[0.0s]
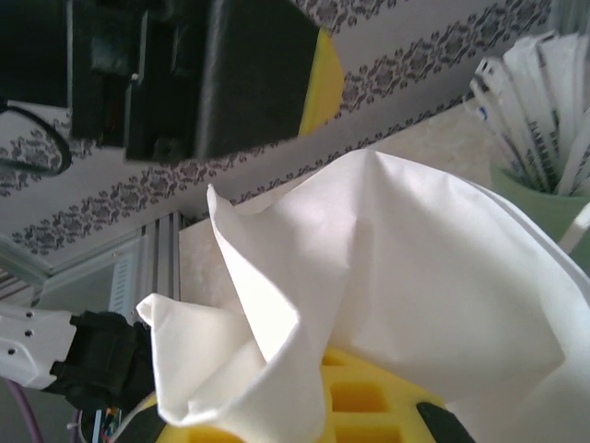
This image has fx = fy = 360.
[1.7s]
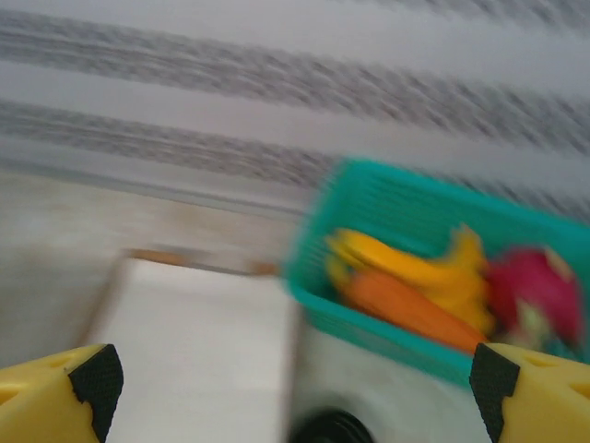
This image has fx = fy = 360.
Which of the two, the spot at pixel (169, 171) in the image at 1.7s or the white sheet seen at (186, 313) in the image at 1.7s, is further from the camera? The spot at pixel (169, 171) in the image at 1.7s.
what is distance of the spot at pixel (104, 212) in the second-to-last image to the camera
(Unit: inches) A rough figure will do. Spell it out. Twenty-five inches.
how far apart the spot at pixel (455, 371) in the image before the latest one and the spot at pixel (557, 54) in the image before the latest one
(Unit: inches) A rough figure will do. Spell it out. Eleven inches.
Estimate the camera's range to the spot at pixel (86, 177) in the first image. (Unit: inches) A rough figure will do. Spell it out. Twenty-three inches.
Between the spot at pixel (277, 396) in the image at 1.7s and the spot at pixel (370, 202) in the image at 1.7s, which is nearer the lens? The spot at pixel (277, 396) in the image at 1.7s.
